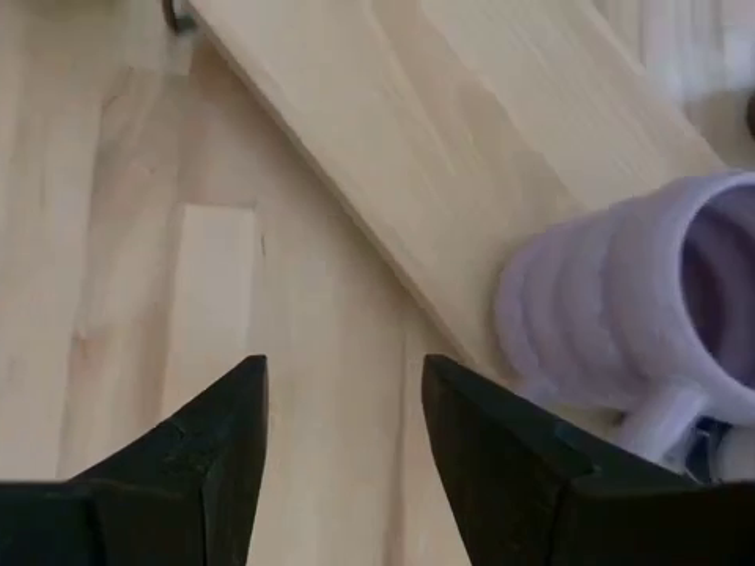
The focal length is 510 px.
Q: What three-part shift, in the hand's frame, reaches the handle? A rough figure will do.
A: 102 millimeters right, 42 millimeters down, 39 millimeters forward.
